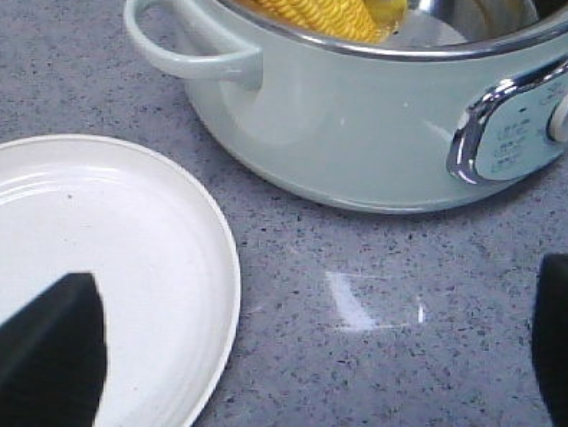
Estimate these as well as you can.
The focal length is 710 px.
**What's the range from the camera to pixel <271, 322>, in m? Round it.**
0.37 m

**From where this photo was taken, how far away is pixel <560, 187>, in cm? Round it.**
41 cm

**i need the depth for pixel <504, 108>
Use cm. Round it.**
30 cm

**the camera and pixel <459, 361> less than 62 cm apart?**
yes

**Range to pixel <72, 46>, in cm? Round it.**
48 cm

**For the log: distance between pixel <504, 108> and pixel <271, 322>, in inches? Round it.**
6 in

